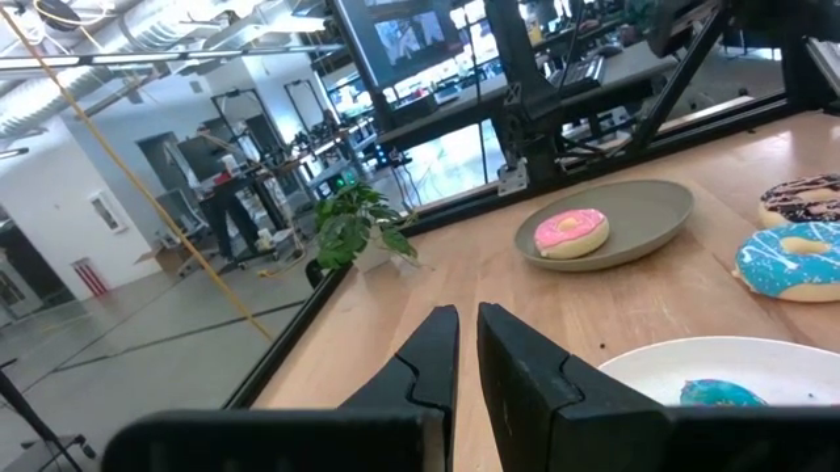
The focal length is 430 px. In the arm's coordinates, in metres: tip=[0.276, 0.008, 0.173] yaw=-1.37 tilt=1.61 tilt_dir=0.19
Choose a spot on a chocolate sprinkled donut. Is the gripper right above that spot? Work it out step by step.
Chocolate sprinkled donut: at (801, 209)
Going straight down, the gripper lands: below the image
Error right in the image ≈ 0.272 m
Error up in the image ≈ 0.244 m
Image right, in the arm's axes = (cos(yaw), sin(yaw)) = (cos(-1.37), sin(-1.37)) = (0.199, -0.980)
Image up, in the arm's axes = (-sin(yaw), cos(yaw)) = (0.980, 0.199)
Move = error right * image right + error up * image up = 0.272 * (0.199, -0.980) + 0.244 * (0.980, 0.199) = (0.293, -0.218) m
New position = tip + move = (0.276, 0.008) + (0.293, -0.218) = (0.569, -0.210) m
Length of the move = sqrt(0.293^2 + (-0.218)^2) = 0.365 m
Lined up (within 0.02 m)? 0.365 >= 0.02, so no
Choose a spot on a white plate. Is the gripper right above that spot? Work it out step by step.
White plate: at (789, 373)
Going straight down, the gripper lands: below the image
Error right in the image ≈ 0.154 m
Error up in the image ≈ 0.113 m
Image right, in the arm's axes = (cos(yaw), sin(yaw)) = (cos(-1.37), sin(-1.37)) = (0.199, -0.980)
Image up, in the arm's axes = (-sin(yaw), cos(yaw)) = (0.980, 0.199)
Move = error right * image right + error up * image up = 0.154 * (0.199, -0.980) + 0.113 * (0.980, 0.199) = (0.141, -0.128) m
New position = tip + move = (0.276, 0.008) + (0.141, -0.128) = (0.417, -0.120) m
Length of the move = sqrt(0.141^2 + (-0.128)^2) = 0.190 m
Lined up (within 0.02 m)? 0.190 >= 0.02, so no
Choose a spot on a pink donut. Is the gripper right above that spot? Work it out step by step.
Pink donut: at (575, 224)
Going straight down, the gripper lands: below the image
Error right in the image ≈ 0.119 m
Error up in the image ≈ 0.355 m
Image right, in the arm's axes = (cos(yaw), sin(yaw)) = (cos(-1.37), sin(-1.37)) = (0.199, -0.980)
Image up, in the arm's axes = (-sin(yaw), cos(yaw)) = (0.980, 0.199)
Move = error right * image right + error up * image up = 0.119 * (0.199, -0.980) + 0.355 * (0.980, 0.199) = (0.372, -0.046) m
New position = tip + move = (0.276, 0.008) + (0.372, -0.046) = (0.648, -0.038) m
Length of the move = sqrt(0.372^2 + (-0.046)^2) = 0.375 m
Lined up (within 0.02 m)? 0.375 >= 0.02, so no
